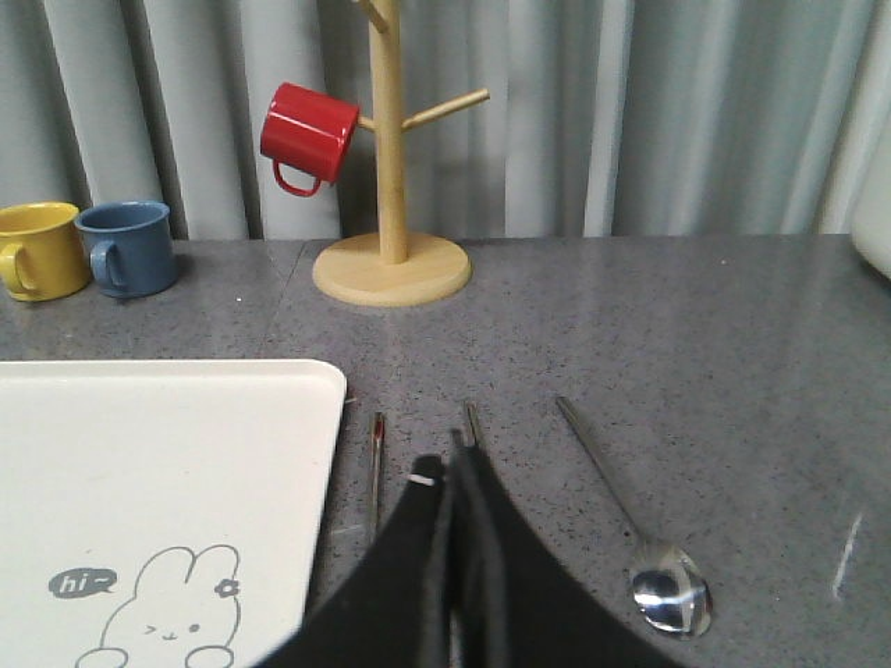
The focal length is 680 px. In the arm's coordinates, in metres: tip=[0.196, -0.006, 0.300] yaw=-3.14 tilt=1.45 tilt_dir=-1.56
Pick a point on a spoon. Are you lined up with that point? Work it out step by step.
Spoon: at (670, 593)
Spot straight below the gripper: below the image
Gap right in the image ≈ 0.093 m
Gap up in the image ≈ 0.146 m
Image right, in the arm's axes = (cos(yaw), sin(yaw)) = (cos(-3.14), sin(-3.14)) = (-1.000, -0.002)
Image up, in the arm's axes = (-sin(yaw), cos(yaw)) = (0.002, -1.000)
Move = gap right × image right + gap up × image up = 0.093 × (-1.000, -0.002) + 0.146 × (0.002, -1.000) = (-0.093, -0.146) m
Target = tip + move = (0.196, -0.006) + (-0.093, -0.146) = (0.103, -0.152) m
Length of the move = √((-0.093)² + (-0.146)²) = 0.173 m
Lined up (within 0.02 m)? 0.173 ≥ 0.02, so no
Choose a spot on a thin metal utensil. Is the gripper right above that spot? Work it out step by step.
Thin metal utensil: at (376, 461)
Spot straight below the gripper: below the image
Gap right in the image ≈ -0.056 m
Gap up in the image ≈ 0.237 m
Image right, in the arm's axes = (cos(yaw), sin(yaw)) = (cos(-3.14), sin(-3.14)) = (-1.000, -0.002)
Image up, in the arm's axes = (-sin(yaw), cos(yaw)) = (0.002, -1.000)
Move = gap right × image right + gap up × image up = -0.056 × (-1.000, -0.002) + 0.237 × (0.002, -1.000) = (0.056, -0.237) m
Target = tip + move = (0.196, -0.006) + (0.056, -0.237) = (0.252, -0.243) m
Length of the move = √(0.056² + (-0.237)²) = 0.244 m
Lined up (within 0.02 m)? 0.244 ≥ 0.02, so no
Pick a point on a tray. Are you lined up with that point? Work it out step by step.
Tray: at (153, 475)
Spot straight below the gripper: below the image
Gap right in the image ≈ -0.185 m
Gap up in the image ≈ 0.226 m
Image right, in the arm's axes = (cos(yaw), sin(yaw)) = (cos(-3.14), sin(-3.14)) = (-1.000, -0.002)
Image up, in the arm's axes = (-sin(yaw), cos(yaw)) = (0.002, -1.000)
Move = gap right × image right + gap up × image up = -0.185 × (-1.000, -0.002) + 0.226 × (0.002, -1.000) = (0.185, -0.226) m
Target = tip + move = (0.196, -0.006) + (0.185, -0.226) = (0.381, -0.232) m
Length of the move = √(0.185² + (-0.226)²) = 0.292 m
Lined up (within 0.02 m)? 0.292 ≥ 0.02, so no
